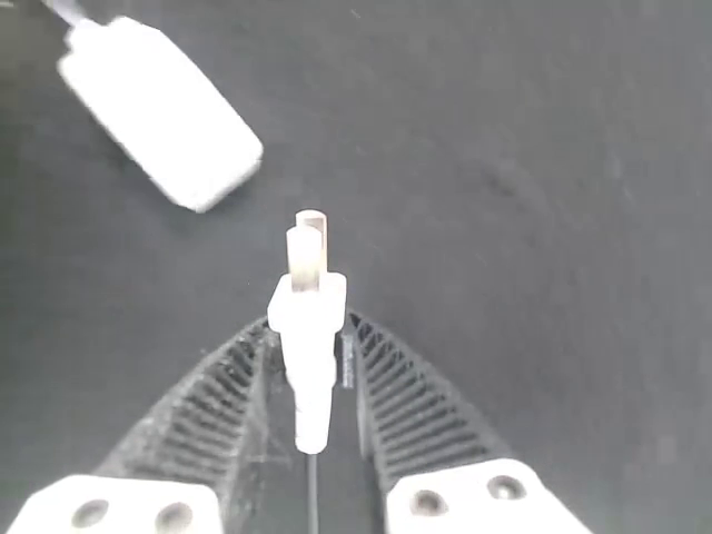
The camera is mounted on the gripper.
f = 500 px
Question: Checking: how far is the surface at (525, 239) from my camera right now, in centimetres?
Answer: 19.8 cm

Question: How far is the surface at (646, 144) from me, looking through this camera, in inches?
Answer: 8.4 in

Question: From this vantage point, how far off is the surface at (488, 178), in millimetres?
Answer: 194 mm

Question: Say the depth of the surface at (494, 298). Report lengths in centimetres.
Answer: 19.4 cm

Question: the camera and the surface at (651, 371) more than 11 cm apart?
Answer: yep

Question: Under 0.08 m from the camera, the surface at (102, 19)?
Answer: nope

